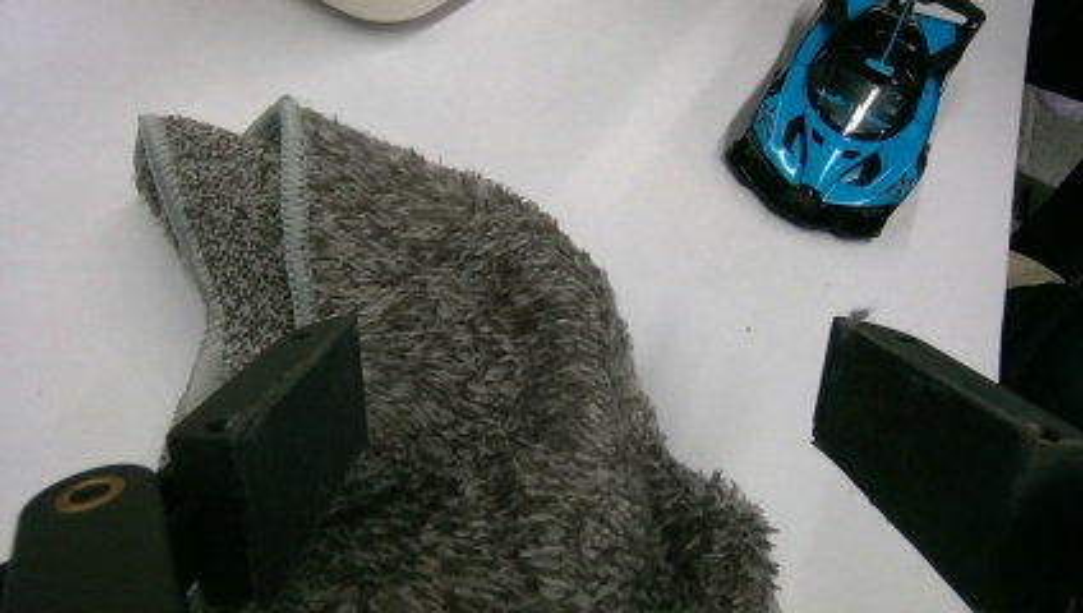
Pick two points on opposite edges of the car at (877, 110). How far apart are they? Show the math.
True span ≈ 6.3 cm
Opposite edges: (794, 57), (927, 142)
Span in the image = sqrt((927 - 794)^2 + (142 - 57)^2) = 158 px
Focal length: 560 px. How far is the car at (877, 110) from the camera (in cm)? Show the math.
Depth = focal length * true span / span in the image = 560 * 6.3 / 158 = 22.3 cm
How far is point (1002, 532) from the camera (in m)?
0.065
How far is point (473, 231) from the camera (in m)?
0.135
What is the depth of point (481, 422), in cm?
12.8
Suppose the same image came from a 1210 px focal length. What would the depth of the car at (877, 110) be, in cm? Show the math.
Depth = focal length * true span / span in the image = 1210 * 6.3 / 158 = 48.2 cm
